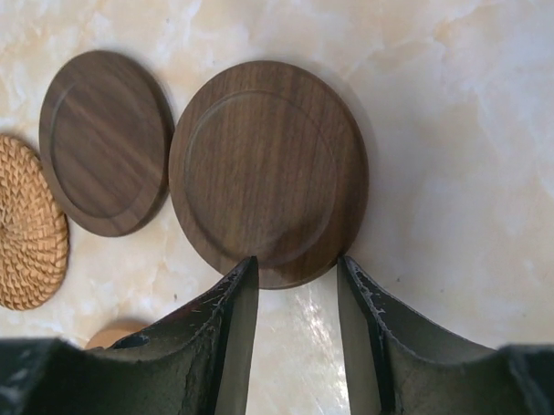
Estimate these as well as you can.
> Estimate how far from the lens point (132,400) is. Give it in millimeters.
47mm, roughly.
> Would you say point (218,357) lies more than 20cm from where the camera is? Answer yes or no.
no
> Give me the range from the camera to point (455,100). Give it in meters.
0.124m.
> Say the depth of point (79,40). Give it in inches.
Estimated at 8.1in.
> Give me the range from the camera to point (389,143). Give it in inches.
Roughly 5.3in from the viewpoint.
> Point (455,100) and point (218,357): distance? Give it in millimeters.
The distance is about 105mm.
